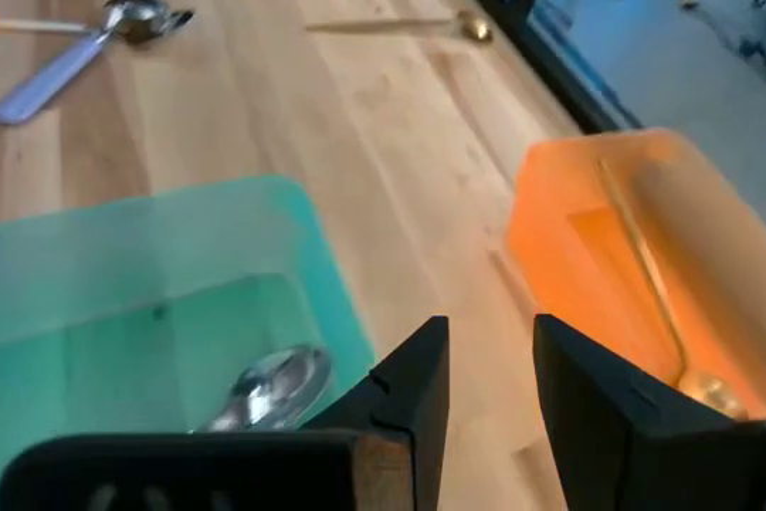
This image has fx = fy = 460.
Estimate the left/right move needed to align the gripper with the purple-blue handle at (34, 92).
0.274 m left

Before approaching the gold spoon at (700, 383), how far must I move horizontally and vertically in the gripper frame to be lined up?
0.132 m right, 0.105 m down

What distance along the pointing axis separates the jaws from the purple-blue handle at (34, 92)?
~0.210 m

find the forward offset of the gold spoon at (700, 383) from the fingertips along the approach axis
~0.125 m

